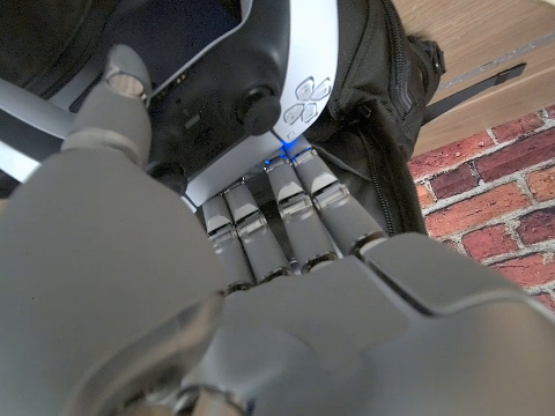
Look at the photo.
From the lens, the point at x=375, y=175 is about 18.5 centimetres away.
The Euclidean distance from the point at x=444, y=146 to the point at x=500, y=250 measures 24.5 centimetres.
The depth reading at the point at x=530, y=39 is 41.5 centimetres.
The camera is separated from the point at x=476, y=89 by 49.0 centimetres.
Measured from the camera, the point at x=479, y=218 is 64.9 centimetres away.
